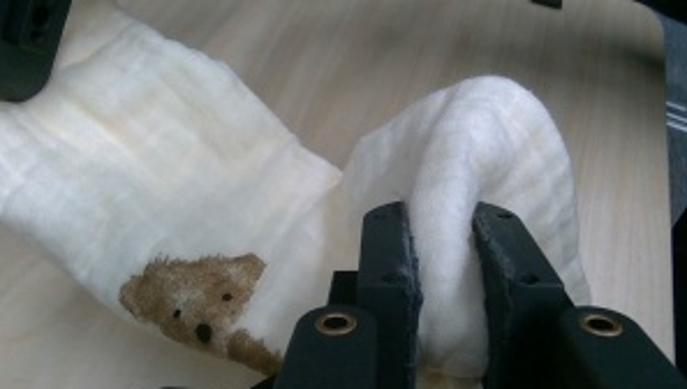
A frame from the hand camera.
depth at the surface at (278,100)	25.8 cm
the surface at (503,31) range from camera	30.3 cm
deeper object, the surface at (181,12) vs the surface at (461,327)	the surface at (181,12)
